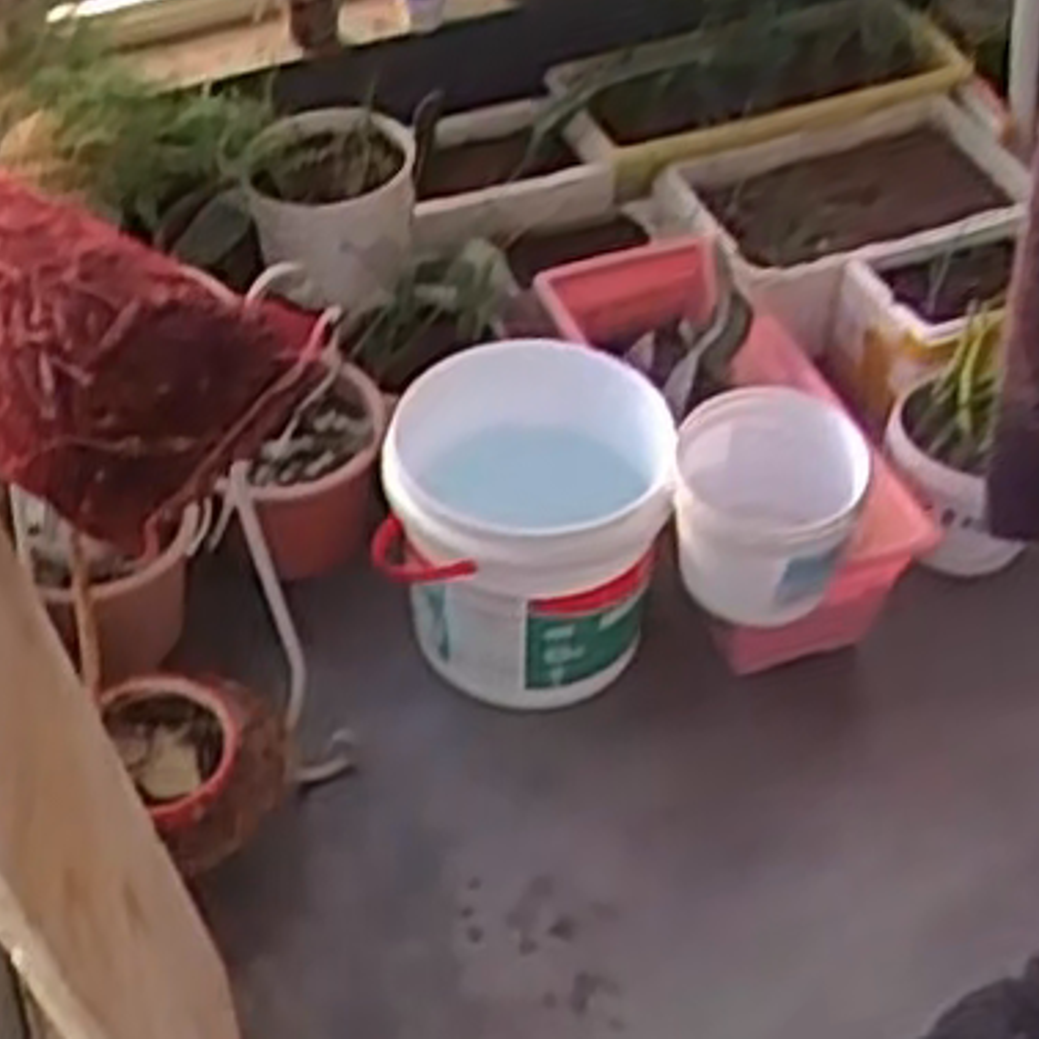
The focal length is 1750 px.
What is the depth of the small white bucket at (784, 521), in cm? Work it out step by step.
Edges: (772, 385), (772, 628)
Actual span ~ 21.1 cm
Span in the image = 628 - 385 = 243 px
Depth = focal length * actual span / span in the image = 1750 * 21.1 / 243 = 152.0 cm
